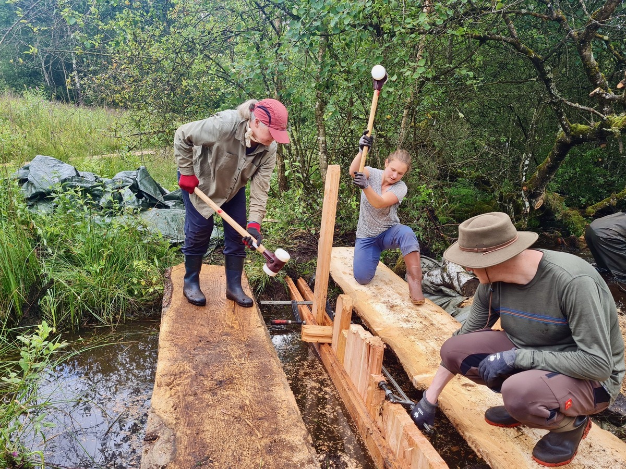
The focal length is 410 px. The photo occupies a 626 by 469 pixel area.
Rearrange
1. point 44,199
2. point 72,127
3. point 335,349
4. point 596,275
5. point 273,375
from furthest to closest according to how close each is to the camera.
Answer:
point 72,127 → point 44,199 → point 335,349 → point 273,375 → point 596,275

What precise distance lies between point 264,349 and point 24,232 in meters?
2.65

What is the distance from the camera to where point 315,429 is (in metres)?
2.85

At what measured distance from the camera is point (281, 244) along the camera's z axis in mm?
5309

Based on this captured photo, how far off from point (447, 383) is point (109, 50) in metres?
6.12

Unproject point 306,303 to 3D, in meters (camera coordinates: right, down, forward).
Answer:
(-0.06, 0.65, 3.83)

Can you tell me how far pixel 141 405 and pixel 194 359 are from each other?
0.61 m

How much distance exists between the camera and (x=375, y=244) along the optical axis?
4145 mm

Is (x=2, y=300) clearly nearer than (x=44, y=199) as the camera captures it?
Yes

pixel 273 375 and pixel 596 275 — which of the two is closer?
pixel 596 275

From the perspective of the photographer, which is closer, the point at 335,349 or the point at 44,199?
the point at 335,349

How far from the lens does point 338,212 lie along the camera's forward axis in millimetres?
5816

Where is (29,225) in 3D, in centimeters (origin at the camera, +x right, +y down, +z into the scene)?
(-275, -8, 398)

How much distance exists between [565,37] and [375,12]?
9.89ft

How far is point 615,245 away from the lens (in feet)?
16.8

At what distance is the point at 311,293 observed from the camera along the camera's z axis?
13.9 ft

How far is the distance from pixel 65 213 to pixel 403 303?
138 inches

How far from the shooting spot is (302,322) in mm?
3822

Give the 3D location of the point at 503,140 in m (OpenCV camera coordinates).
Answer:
(3.13, -1.54, 6.73)

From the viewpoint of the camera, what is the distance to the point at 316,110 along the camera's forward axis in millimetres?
5320

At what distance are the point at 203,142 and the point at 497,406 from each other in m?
2.57

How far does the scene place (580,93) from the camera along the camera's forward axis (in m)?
6.74

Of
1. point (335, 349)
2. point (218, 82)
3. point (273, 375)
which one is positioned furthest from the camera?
point (218, 82)
